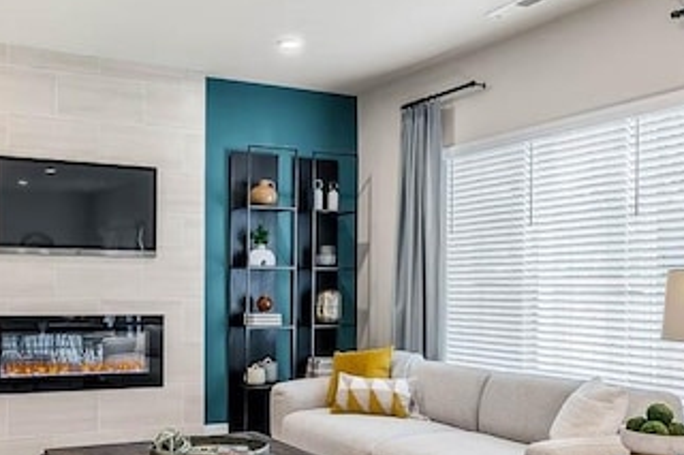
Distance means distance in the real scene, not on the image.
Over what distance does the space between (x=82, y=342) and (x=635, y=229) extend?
3.57 meters

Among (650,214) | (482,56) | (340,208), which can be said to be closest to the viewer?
(650,214)

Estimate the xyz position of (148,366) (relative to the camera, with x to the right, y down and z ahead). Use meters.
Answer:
(-1.43, 1.02, 5.54)

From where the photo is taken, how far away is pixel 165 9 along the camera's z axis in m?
4.57

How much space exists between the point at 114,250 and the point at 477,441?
2856mm

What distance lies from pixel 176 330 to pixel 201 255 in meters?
0.61

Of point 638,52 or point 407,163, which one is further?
point 407,163

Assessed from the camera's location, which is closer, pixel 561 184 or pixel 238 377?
pixel 561 184

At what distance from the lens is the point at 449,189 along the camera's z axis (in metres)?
5.83

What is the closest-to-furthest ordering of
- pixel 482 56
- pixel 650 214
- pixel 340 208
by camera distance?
pixel 650 214 < pixel 482 56 < pixel 340 208

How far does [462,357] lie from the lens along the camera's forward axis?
5.60 m

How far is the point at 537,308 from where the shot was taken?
5.08 metres

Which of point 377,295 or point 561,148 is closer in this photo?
point 561,148

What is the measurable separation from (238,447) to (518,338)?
92.4 inches

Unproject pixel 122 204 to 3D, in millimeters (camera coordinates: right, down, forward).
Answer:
(-1594, -174, 5519)

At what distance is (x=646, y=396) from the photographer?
12.3ft

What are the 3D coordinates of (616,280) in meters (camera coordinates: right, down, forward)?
(1.49, 0.31, 4.59)

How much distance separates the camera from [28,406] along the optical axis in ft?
16.5

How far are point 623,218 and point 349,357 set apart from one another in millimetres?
1802

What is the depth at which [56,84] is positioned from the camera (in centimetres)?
531

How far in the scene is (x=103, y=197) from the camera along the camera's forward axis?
17.8 ft

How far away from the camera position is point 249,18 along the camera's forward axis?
4794 mm

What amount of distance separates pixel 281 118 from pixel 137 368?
2370mm
